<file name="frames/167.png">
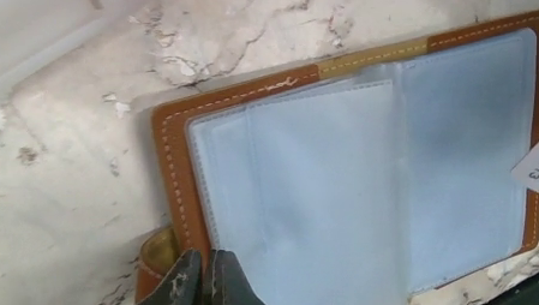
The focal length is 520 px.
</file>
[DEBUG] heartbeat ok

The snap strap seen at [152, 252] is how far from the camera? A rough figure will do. Approx. 7 inches.
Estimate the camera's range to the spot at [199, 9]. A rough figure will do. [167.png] Approx. 6 inches.
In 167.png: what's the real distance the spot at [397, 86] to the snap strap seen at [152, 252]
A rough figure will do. Approx. 4 inches.
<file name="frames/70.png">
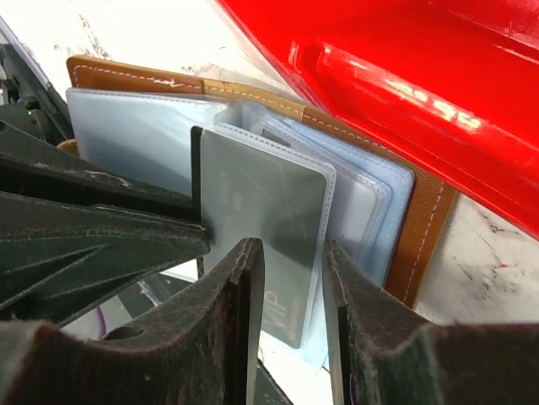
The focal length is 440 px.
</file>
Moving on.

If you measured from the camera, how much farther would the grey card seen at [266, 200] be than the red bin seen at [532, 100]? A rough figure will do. Approx. 3 inches.
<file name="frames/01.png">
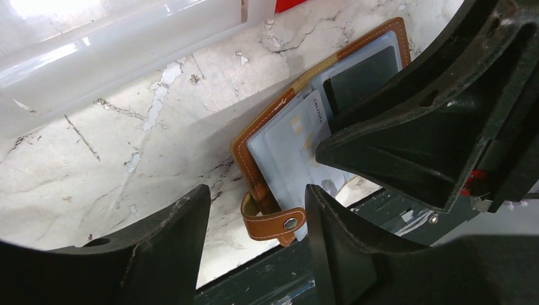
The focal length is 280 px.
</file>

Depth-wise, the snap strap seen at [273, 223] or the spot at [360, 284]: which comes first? The spot at [360, 284].
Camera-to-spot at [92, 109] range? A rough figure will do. Approx. 5 inches.
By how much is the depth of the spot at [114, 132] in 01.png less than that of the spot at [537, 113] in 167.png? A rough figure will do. 3 inches.
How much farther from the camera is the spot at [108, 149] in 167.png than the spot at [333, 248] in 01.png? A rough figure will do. 3 inches.
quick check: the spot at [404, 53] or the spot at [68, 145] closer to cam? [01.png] The spot at [68, 145].
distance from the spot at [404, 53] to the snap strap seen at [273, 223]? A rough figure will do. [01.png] Approx. 6 inches.
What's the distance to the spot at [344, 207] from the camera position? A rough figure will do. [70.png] Approx. 5 inches.
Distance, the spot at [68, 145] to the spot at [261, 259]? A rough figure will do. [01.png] Approx. 6 inches.
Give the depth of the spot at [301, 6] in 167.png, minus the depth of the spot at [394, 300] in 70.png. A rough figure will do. 3 inches.
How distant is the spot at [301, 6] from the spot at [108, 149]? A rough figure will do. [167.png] Approx. 3 inches.
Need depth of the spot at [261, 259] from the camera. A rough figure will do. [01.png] Approx. 9 inches.
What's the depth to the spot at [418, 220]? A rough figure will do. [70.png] Approx. 5 inches.
